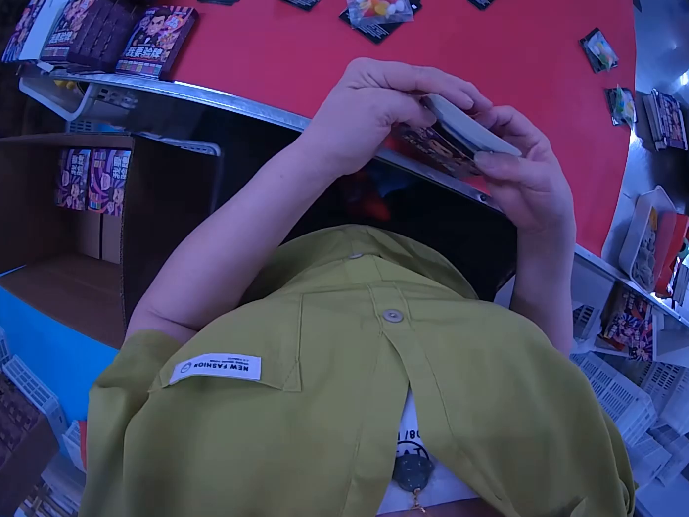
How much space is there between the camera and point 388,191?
33.43 inches

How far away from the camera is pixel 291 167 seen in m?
0.21

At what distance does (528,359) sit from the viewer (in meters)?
0.17

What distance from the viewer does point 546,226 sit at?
22.2cm

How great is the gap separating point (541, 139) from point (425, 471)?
0.25m

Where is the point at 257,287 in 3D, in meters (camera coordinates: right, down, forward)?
(-0.085, 0.029, 0.290)

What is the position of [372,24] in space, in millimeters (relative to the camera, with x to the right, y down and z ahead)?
(24, -254, 258)

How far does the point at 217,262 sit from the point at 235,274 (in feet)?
0.06

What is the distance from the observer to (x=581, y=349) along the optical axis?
68.0 cm

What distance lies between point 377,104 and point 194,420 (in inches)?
8.25

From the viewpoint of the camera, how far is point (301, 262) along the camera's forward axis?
0.971 ft

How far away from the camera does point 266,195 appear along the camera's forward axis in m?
0.21

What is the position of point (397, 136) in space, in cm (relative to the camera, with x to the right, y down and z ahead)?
(5.3, -12.5, 29.0)

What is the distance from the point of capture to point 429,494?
0.12 m

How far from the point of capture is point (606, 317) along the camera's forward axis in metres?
0.74
